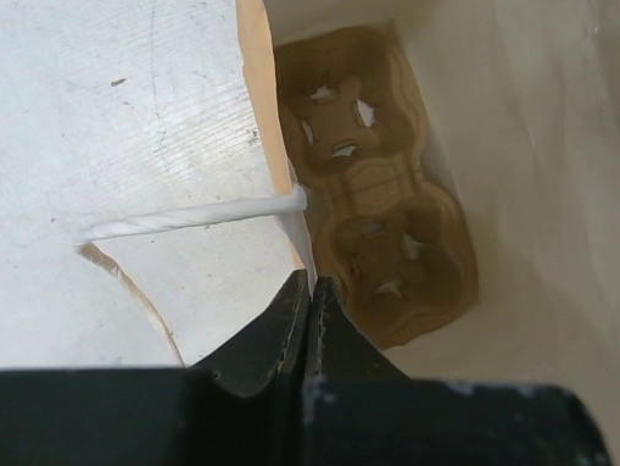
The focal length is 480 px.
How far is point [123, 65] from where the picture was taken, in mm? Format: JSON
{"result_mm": 374}

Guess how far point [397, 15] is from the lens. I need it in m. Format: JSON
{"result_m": 0.304}

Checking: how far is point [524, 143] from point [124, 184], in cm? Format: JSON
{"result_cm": 29.8}

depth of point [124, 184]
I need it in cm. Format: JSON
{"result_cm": 39.0}

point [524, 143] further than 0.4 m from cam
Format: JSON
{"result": false}

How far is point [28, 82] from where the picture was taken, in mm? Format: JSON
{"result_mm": 377}

